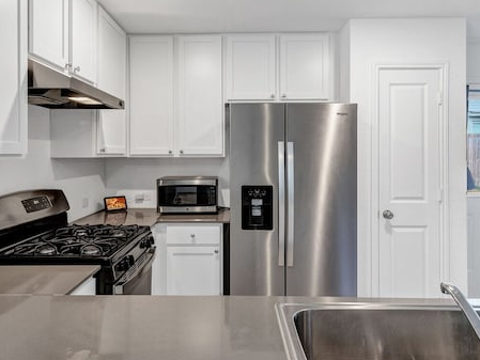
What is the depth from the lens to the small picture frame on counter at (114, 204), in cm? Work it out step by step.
Edge pixels: (103, 203), (127, 203)
Real span parallel to the image plane ≈ 21.0 cm
Apparent span = 127 − 103 = 24 px
Focal length ≈ 350 px
Depth = focal length × real span ÷ apparent span = 350 × 21.0 ÷ 24 = 306.2 cm
